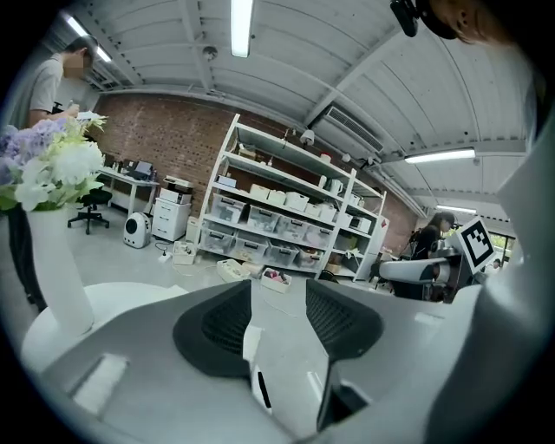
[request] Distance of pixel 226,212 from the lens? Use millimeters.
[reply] Somewhere near 1591 mm.
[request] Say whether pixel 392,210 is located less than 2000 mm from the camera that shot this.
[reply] no
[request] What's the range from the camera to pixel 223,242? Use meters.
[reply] I'd estimate 1.55 m.
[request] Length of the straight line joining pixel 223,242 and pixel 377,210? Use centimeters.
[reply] approx 306 cm
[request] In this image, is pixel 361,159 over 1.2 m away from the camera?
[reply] yes
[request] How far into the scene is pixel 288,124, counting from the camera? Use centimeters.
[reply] Maybe 212 cm.
